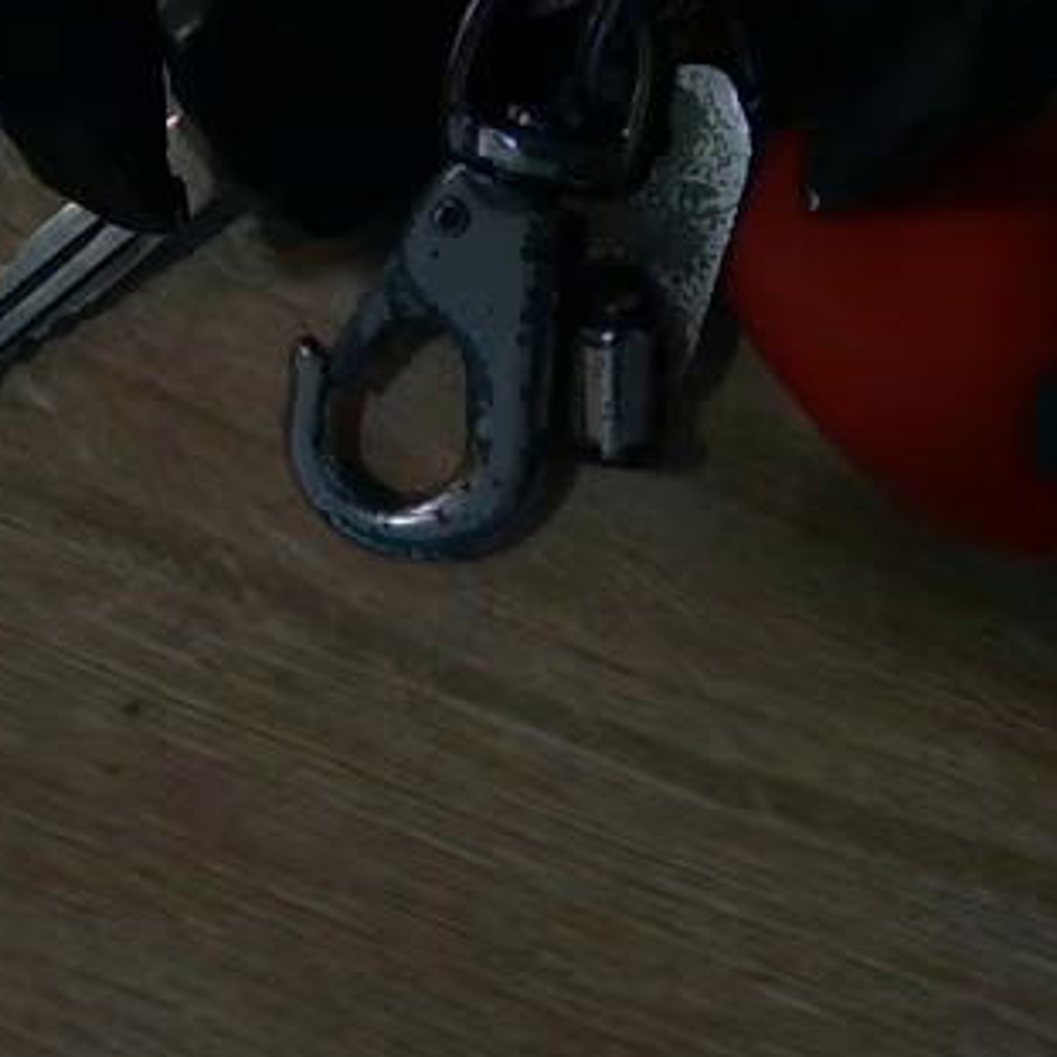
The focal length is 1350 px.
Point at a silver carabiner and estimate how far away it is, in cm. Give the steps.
Pixel: (477, 263)
Edges: (415, 559), (432, 186)
Apparent span = sqrt((432 - 415)**2 + (559 - 186)**2) = 373 px
Real span ~ 3.4 cm
Distance from the camera = focal length * real span / apparent span = 1350 * 3.4 / 373 = 12.3 cm
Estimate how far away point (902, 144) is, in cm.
9.1
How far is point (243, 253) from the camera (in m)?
0.13
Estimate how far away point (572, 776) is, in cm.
12.9
